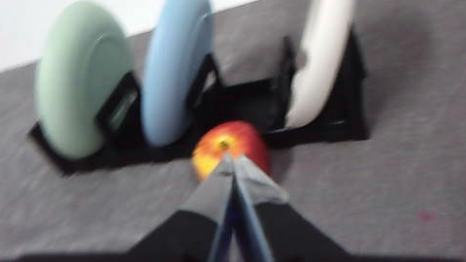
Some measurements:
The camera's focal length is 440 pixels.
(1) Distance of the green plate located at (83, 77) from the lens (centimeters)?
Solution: Approximately 47.7 cm.
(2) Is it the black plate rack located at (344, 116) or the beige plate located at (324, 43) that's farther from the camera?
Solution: The black plate rack.
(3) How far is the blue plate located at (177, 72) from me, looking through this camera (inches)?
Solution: Approximately 16.5 in.
